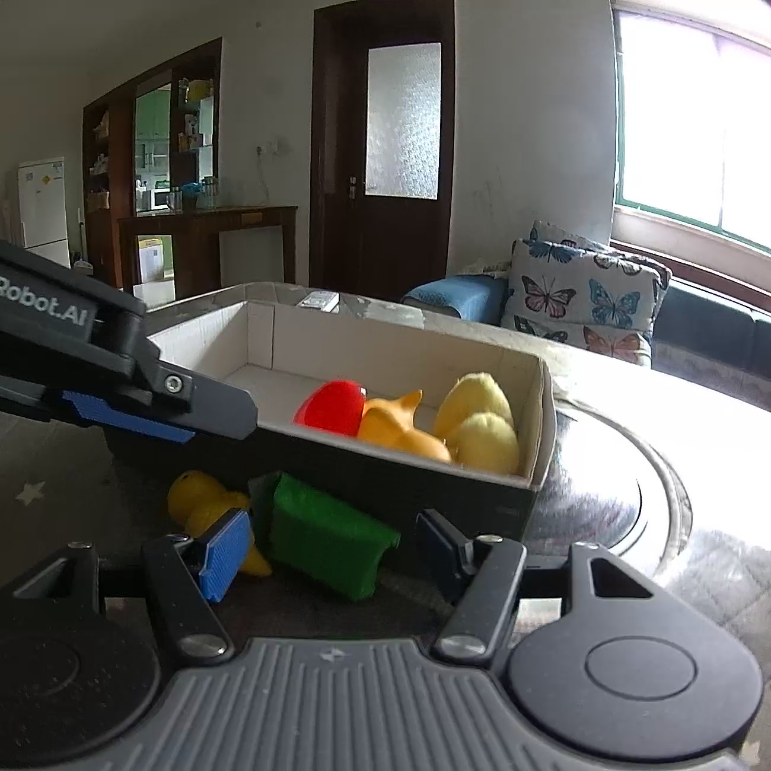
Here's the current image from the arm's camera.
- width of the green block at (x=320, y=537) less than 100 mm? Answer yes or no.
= yes
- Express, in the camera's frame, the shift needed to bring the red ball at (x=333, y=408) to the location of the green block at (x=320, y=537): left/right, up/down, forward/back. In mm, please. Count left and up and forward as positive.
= (+6, -58, -82)
